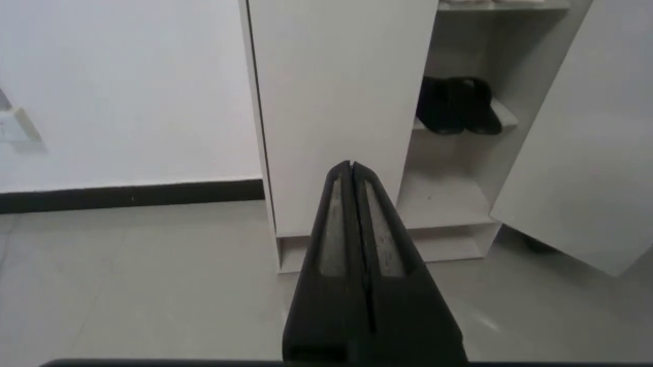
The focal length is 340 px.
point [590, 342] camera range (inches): 25.1
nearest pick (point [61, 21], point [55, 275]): point [61, 21]
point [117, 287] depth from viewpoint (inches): 27.6
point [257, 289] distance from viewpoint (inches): 27.6
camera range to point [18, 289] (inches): 27.5
